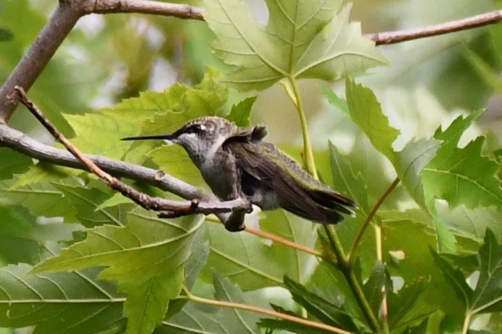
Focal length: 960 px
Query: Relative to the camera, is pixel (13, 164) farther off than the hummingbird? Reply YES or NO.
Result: YES
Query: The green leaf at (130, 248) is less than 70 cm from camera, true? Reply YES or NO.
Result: YES
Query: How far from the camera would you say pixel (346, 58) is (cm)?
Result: 39.2 cm
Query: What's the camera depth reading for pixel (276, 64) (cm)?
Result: 38.2 cm
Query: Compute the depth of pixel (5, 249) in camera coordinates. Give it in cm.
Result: 45.9 cm
